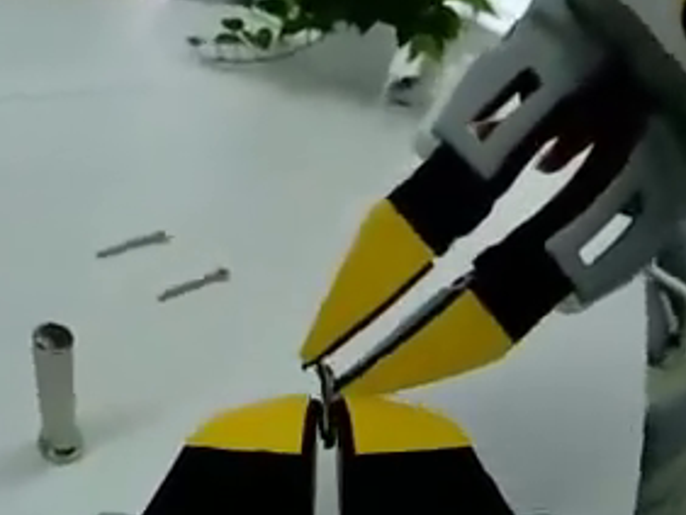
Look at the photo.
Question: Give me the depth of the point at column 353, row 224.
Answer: 0.424 m

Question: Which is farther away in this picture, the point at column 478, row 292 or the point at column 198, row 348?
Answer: The point at column 198, row 348

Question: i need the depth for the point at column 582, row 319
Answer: 0.414 m

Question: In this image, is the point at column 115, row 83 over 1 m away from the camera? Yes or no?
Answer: No

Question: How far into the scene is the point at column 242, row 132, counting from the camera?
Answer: 0.519 m

